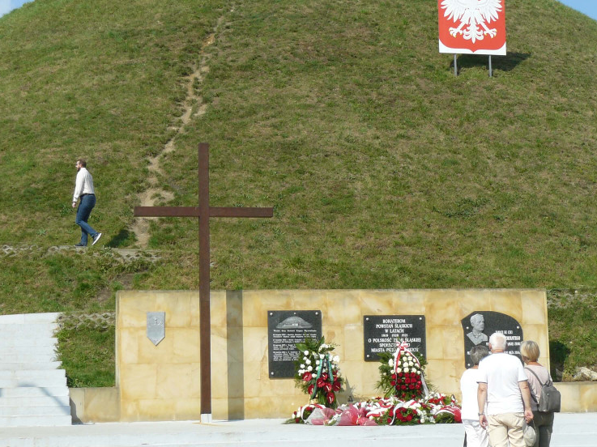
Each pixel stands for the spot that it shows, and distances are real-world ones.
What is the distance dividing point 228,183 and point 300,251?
4.59m

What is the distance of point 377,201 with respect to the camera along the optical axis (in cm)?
2402

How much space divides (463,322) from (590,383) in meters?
2.27

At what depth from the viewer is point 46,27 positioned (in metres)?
36.0

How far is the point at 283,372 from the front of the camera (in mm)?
13293

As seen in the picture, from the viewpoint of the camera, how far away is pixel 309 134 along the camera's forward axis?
91.3 feet

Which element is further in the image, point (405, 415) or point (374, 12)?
point (374, 12)

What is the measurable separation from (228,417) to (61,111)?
1818 centimetres

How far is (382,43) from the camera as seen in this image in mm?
35436

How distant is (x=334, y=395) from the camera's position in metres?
13.2

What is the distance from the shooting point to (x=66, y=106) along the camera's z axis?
1140 inches

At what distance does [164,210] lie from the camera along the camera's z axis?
39.7 ft

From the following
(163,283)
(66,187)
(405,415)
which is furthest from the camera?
(66,187)

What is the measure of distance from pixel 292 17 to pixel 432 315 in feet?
85.2

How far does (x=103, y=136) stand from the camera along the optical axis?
2697 centimetres

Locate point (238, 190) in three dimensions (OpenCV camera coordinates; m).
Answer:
(-1.68, -0.92, 24.09)

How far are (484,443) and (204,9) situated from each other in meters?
31.8

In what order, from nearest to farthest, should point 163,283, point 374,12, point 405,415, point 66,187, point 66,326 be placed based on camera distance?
point 405,415, point 66,326, point 163,283, point 66,187, point 374,12

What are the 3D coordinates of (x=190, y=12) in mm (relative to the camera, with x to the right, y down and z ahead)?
(-4714, -9234, 37440)

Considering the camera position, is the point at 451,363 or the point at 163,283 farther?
the point at 163,283

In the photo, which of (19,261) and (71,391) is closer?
(71,391)

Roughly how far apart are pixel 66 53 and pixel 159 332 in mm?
22930

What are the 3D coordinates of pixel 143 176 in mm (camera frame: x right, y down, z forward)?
(-4458, -1342, 24714)
